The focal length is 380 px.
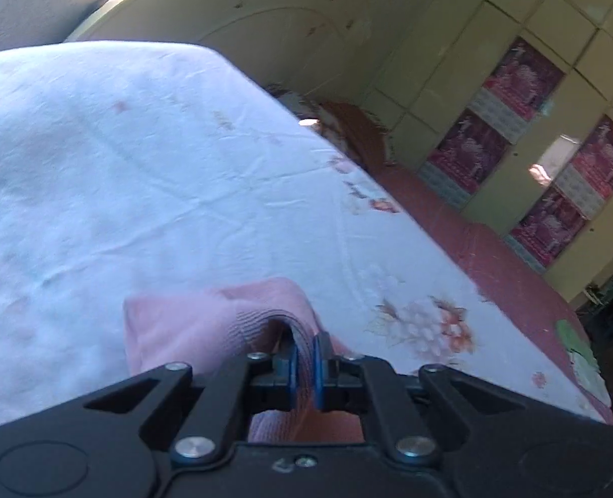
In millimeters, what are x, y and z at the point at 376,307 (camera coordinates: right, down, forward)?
(65, 54, 341)

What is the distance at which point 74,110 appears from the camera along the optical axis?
0.878 feet

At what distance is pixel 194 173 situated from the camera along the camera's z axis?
0.320m

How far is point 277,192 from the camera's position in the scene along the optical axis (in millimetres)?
380

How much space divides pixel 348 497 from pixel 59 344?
17.9 cm

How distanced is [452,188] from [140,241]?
241.9cm

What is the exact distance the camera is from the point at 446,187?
237.6 cm

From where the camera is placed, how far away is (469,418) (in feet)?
0.215

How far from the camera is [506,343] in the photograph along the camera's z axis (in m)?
0.429

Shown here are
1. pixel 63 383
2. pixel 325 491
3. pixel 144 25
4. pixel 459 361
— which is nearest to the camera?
pixel 325 491

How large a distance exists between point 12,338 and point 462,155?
8.253ft

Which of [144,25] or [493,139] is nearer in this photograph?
[144,25]

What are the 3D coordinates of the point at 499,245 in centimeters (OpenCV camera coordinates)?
(99.0, -1.6, 174.8)

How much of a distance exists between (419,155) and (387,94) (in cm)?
46.5

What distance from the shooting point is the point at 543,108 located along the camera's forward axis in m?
1.915

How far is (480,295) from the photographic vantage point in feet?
1.592

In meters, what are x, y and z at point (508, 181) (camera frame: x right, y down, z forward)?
(1.326, -0.448, 2.184)

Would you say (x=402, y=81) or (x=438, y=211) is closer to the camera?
(x=438, y=211)

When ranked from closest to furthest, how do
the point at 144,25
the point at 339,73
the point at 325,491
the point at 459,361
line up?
the point at 325,491
the point at 459,361
the point at 144,25
the point at 339,73

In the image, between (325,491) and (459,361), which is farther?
(459,361)

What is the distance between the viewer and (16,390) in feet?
0.431

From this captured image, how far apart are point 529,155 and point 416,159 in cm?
77.5

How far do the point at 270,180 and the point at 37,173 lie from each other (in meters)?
0.232
